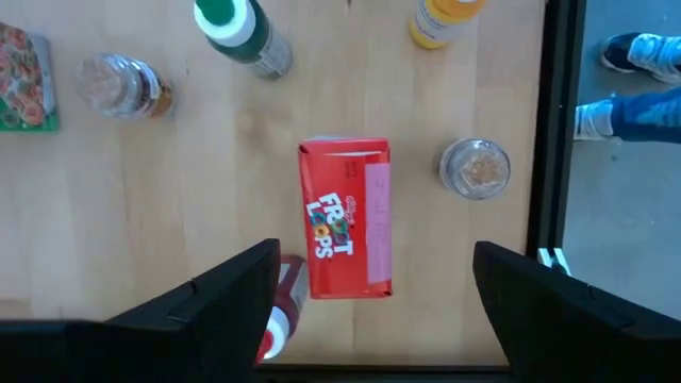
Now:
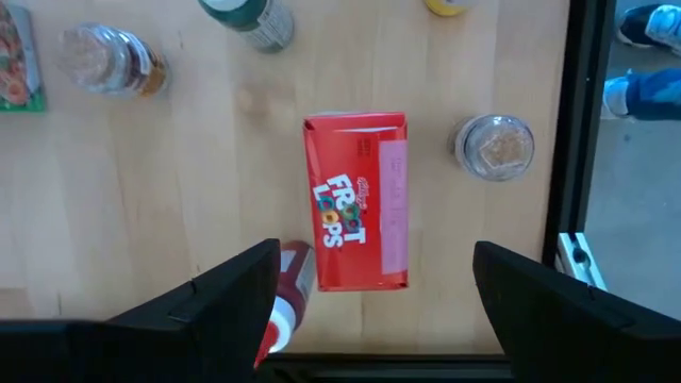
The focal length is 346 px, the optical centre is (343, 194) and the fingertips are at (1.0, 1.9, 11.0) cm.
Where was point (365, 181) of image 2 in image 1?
[352, 199]
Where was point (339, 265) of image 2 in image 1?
[330, 274]
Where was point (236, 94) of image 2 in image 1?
[237, 116]
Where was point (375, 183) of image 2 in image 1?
[361, 201]
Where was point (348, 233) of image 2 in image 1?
[337, 245]
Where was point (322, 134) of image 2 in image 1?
[315, 157]
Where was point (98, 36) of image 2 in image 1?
[113, 65]
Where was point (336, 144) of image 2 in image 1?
[327, 166]
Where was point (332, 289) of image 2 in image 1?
[323, 297]
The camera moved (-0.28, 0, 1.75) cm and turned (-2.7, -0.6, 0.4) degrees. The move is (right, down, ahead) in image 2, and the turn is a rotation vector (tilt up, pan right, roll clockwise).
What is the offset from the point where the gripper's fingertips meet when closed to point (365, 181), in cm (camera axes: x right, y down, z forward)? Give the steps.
Match in image 1: (352, 199)
Lens distortion: small
Without the rotation = (352, 199) rotated by (2.7, 0.6, -0.4) degrees = (356, 183)
Shift in x = 356 − 365 = -9 px, too small to triangulate
Depth by eye ≈ 13.4 cm
Right of the camera = (x − centre x) × depth ÷ focal length = (365 − 343) × 13.4 ÷ 346 = 0.9 cm
Down from the camera = (y − centre y) × depth ÷ focal length = (181 − 194) × 13.4 ÷ 346 = -0.5 cm
Offset = (right, down, depth) − fingertips = (0.9, -0.5, 13.4) − (1.0, 1.9, 11.0) = (-0.1, -2.4, 2.4) cm
Between the fingers? no
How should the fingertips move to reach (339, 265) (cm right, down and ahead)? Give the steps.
Match in image 1: (330, 274)
Lens distortion: small
Without the rotation = (330, 274) rotated by (2.7, 0.6, -0.4) degrees = (334, 257)
Shift in y = 257 − 265 = -8 px, too small to triangulate
Depth by eye ≈ 14.2 cm
Right of the camera = (x − centre x) × depth ÷ focal length = (339 − 343) × 14.2 ÷ 346 = -0.2 cm
Down from the camera = (y − centre y) × depth ÷ focal length = (265 − 194) × 14.2 ÷ 346 = 2.9 cm
Offset = (right, down, depth) − fingertips = (-0.2, 2.9, 14.2) − (1.0, 1.9, 11.0) = (-1.2, 1.0, 3.2) cm
Between the fingers? no
